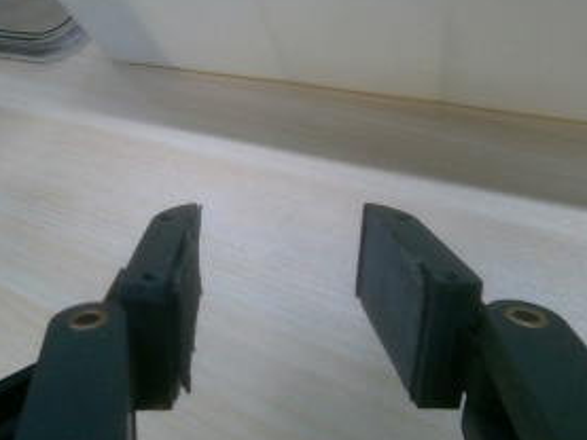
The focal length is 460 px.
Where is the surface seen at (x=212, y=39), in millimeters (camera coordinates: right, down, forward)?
(-31, -70, 174)

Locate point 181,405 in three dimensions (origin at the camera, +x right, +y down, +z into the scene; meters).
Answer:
(-0.036, 0.060, 0.146)

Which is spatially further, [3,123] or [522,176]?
[3,123]

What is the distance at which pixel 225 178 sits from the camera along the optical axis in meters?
0.18

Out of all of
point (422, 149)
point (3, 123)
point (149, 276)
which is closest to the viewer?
point (149, 276)

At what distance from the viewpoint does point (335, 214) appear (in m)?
0.16

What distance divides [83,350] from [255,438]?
0.10m

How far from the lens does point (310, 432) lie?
0.448ft

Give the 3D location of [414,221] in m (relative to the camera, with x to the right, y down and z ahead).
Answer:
(0.023, 0.000, 0.094)

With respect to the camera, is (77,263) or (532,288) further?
(77,263)

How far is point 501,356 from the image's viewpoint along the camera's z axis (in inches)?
2.59

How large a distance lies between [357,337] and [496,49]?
0.09 meters

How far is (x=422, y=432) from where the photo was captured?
0.432 feet

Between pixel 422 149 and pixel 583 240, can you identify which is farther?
pixel 422 149

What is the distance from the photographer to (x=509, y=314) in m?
0.07

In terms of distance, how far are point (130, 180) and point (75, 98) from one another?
65 mm

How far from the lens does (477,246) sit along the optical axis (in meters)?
0.15

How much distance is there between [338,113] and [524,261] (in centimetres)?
8.2

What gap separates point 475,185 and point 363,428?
8.4 centimetres

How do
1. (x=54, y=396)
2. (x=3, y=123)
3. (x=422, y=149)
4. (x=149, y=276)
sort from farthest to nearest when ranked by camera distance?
(x=3, y=123) → (x=422, y=149) → (x=149, y=276) → (x=54, y=396)

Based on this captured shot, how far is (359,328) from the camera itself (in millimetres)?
146

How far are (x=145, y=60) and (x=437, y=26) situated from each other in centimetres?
13.5

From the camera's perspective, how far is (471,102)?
0.16m
